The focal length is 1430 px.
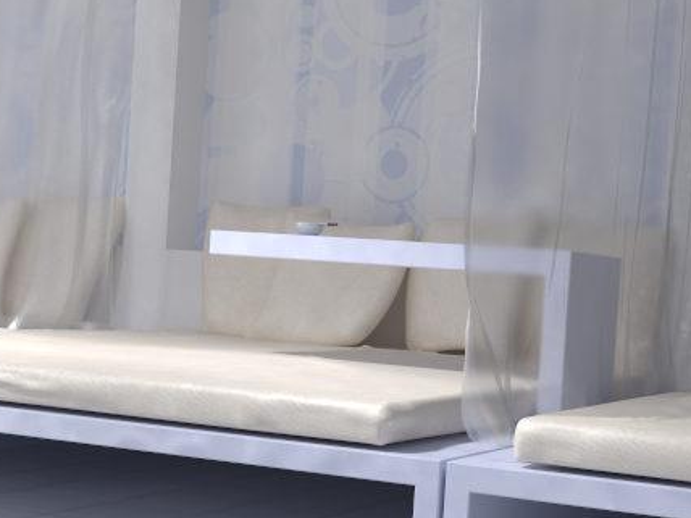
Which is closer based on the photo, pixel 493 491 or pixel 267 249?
pixel 493 491

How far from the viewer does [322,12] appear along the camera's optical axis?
5.55m

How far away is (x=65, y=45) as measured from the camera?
203 inches

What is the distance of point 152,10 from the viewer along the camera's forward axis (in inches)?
223

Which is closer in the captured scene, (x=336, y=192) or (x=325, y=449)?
(x=325, y=449)

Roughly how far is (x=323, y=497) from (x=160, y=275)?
1702 millimetres

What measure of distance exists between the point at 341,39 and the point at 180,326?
1253 mm

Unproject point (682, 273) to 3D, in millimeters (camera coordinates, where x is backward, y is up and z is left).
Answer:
(-4275, -42, -1021)

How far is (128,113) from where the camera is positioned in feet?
19.6

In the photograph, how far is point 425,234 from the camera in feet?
16.5

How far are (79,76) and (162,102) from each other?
509 mm

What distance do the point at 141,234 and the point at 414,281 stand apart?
124cm

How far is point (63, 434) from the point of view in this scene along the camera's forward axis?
3.24m

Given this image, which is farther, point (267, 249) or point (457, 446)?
point (267, 249)

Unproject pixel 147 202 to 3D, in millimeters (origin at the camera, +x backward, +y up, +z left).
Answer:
(-5653, 214, 752)

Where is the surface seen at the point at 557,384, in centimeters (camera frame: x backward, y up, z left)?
(-336, -30, -50)

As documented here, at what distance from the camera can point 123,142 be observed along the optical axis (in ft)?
19.6

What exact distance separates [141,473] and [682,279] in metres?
1.76

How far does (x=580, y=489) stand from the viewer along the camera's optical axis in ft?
8.74

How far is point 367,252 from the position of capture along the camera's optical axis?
150 inches

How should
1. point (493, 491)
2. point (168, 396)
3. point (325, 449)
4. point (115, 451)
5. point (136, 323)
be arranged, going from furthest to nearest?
point (136, 323), point (115, 451), point (168, 396), point (325, 449), point (493, 491)

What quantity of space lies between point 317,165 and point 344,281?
703 millimetres

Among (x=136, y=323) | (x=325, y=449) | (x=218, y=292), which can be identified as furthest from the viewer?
(x=136, y=323)
